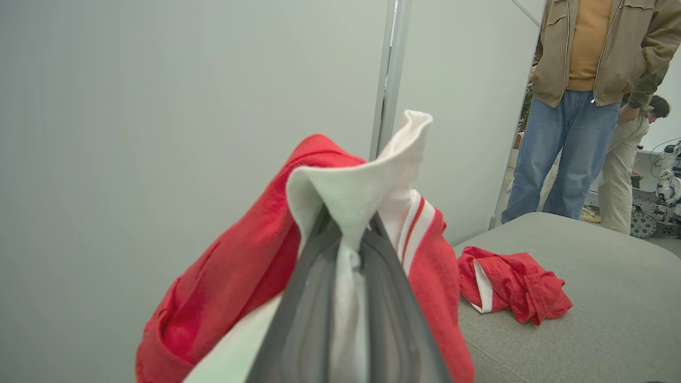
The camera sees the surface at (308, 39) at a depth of 21.1 in.
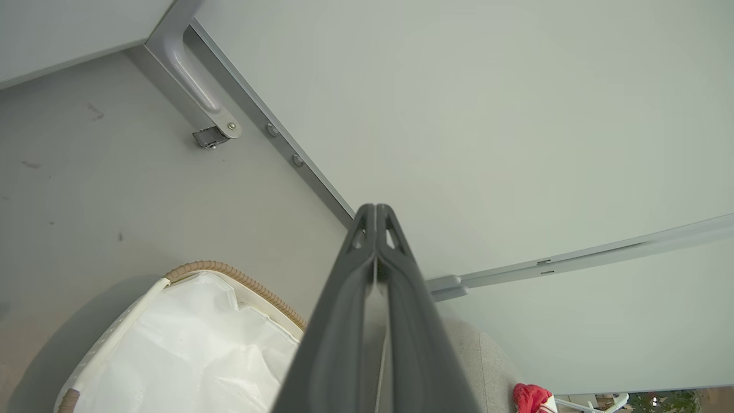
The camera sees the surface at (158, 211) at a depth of 17.7 in.
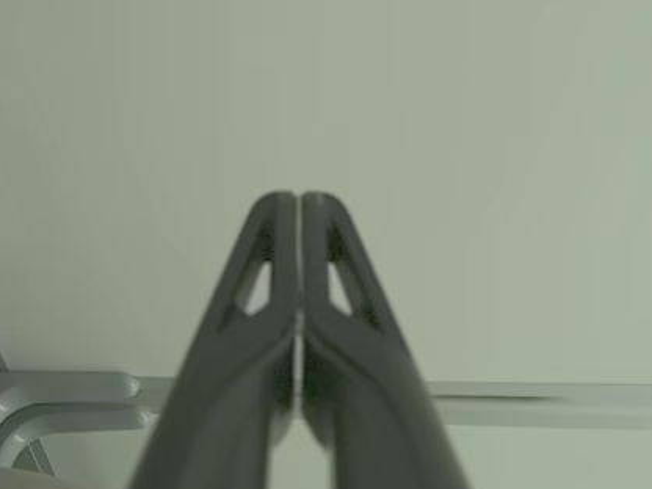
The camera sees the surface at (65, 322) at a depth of 32.3 in.
